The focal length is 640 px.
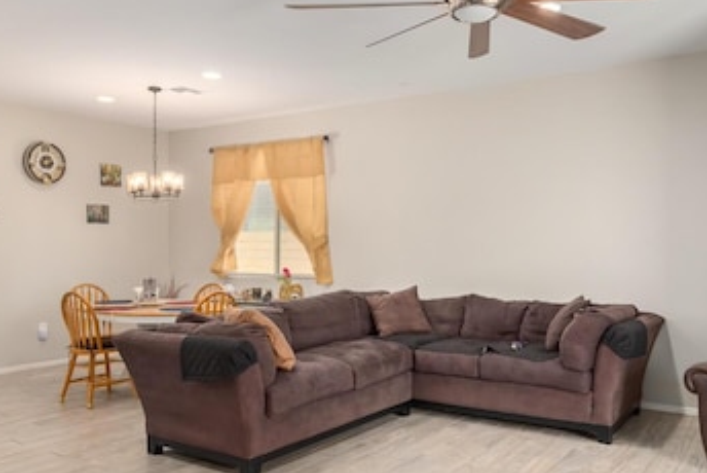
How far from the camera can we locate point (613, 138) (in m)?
5.00

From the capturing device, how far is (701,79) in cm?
461

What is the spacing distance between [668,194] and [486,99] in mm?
1798

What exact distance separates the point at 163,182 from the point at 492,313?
3292mm

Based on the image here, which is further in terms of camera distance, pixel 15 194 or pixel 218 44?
pixel 15 194

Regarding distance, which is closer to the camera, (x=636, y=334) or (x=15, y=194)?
(x=636, y=334)

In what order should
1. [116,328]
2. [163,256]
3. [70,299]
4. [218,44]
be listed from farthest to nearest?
1. [163,256]
2. [116,328]
3. [70,299]
4. [218,44]

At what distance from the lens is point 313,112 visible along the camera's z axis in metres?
6.89

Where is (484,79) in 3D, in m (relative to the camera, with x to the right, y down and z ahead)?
(1.14, -1.36, 5.48)

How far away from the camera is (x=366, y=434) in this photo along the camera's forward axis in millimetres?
4334

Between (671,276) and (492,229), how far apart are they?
1541 mm

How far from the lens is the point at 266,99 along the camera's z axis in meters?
6.37

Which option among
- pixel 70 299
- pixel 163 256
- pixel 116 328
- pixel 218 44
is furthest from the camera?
pixel 163 256

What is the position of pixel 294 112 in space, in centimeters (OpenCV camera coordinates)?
(-61, -134, 698)

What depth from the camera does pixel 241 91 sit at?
19.8 feet

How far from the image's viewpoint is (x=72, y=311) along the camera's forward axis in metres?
5.53

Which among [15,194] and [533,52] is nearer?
[533,52]

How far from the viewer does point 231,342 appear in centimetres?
352

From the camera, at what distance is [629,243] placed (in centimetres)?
491

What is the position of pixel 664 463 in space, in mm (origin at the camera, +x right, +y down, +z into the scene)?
(1832, 1334, 3627)

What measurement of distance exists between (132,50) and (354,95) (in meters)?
2.14

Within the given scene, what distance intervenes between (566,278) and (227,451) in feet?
10.1

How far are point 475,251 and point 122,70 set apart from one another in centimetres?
336
